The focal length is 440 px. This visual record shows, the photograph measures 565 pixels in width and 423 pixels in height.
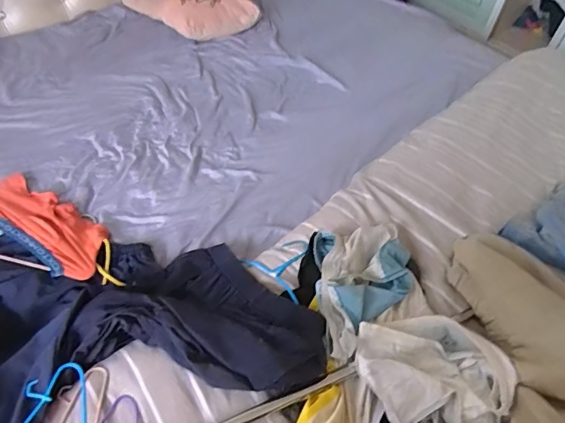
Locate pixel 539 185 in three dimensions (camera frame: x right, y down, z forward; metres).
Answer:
(0.548, -0.057, 0.976)

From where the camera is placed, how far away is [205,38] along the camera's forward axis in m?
1.406

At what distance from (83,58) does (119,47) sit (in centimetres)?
11.6

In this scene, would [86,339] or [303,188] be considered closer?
[86,339]

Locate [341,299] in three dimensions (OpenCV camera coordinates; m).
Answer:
(0.102, 0.153, 0.776)

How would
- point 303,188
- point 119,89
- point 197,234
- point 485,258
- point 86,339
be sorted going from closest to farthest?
point 86,339
point 485,258
point 197,234
point 303,188
point 119,89

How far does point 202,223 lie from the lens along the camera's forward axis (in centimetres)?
98.2

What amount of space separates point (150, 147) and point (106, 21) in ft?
2.156

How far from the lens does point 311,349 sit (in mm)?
692

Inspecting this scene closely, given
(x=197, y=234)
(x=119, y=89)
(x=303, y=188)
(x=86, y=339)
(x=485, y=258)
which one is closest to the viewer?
(x=86, y=339)

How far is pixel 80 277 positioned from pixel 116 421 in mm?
289

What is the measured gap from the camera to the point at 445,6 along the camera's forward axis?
211.0 centimetres

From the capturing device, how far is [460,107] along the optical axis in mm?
1127

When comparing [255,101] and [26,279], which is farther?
[255,101]

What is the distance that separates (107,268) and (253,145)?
487 mm

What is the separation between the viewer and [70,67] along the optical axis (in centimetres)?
128.1

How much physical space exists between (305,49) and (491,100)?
595mm

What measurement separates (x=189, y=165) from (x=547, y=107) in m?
0.883

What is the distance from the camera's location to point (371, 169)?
1.009m

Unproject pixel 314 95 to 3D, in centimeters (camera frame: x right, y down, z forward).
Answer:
(9.1, -33.4, 126.8)

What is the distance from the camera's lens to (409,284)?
80.9 cm

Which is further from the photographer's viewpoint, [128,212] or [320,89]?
[320,89]

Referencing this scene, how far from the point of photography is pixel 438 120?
1127 millimetres
